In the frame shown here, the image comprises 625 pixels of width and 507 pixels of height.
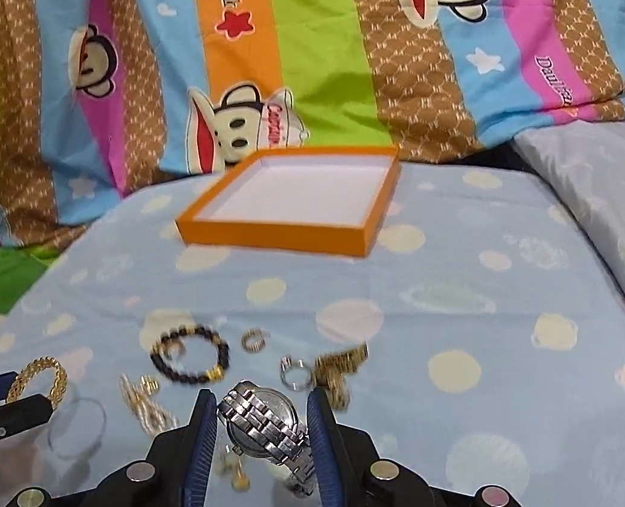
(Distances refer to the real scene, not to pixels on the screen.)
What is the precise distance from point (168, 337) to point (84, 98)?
0.666m

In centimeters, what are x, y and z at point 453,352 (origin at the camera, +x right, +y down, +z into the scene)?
(9.4, 6.2, 22.6)

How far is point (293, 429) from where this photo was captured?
0.375 feet

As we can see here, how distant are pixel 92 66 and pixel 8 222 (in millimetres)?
383

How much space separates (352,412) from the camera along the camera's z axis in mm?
202

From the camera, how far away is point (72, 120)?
2.030ft

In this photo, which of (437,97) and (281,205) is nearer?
(281,205)

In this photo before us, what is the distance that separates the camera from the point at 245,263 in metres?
0.345

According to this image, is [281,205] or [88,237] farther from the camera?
[88,237]

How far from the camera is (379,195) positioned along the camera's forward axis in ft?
1.200

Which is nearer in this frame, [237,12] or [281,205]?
[281,205]

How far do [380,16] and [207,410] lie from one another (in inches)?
25.95

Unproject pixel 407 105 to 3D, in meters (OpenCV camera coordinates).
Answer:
(0.156, -0.240, 0.555)

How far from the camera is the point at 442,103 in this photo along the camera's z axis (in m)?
0.517

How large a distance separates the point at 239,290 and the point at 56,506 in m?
0.266

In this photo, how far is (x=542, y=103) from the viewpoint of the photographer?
18.75 inches

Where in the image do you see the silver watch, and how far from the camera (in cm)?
[267, 426], 11.2 cm

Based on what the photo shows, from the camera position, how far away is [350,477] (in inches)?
2.64
